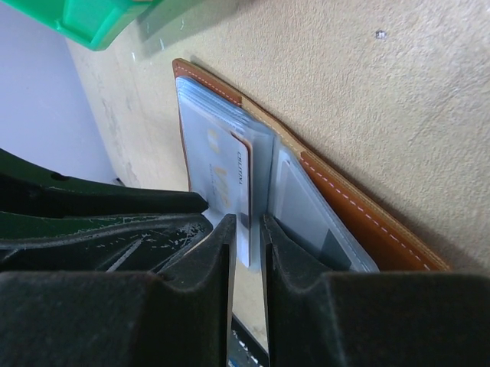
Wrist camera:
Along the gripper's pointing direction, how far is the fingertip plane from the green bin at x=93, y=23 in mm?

about 93 mm

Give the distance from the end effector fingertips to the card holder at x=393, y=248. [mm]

about 77 mm

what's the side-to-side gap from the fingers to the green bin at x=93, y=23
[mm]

86 mm to the left

